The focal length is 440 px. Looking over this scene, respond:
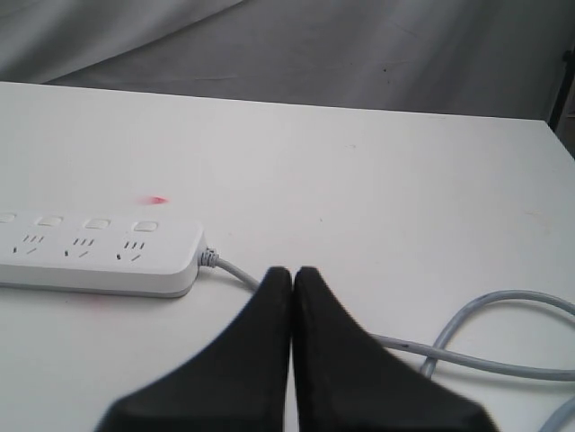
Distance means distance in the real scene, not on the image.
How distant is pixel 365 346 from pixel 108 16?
1.27 meters

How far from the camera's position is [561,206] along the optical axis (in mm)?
477

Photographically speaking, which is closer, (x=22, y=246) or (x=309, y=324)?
(x=309, y=324)

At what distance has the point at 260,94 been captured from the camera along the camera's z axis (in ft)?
4.07

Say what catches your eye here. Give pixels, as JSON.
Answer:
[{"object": "cord", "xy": [467, 360]}]

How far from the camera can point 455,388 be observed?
0.980 feet

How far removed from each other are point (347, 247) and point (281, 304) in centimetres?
32.4

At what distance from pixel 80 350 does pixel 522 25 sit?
1175 millimetres

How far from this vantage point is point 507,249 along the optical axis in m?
0.42

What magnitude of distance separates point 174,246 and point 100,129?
12.53 inches

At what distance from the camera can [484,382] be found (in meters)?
0.30

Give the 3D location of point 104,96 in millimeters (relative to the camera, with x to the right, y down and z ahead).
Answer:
(-284, -157, 695)

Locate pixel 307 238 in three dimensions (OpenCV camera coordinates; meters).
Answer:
(0.020, 0.039, 0.421)

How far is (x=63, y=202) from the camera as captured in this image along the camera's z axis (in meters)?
0.46

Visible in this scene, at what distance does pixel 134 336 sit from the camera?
0.32 metres

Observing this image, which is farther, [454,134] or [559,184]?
[454,134]

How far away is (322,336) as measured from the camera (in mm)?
80

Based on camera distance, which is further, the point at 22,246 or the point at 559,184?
the point at 559,184
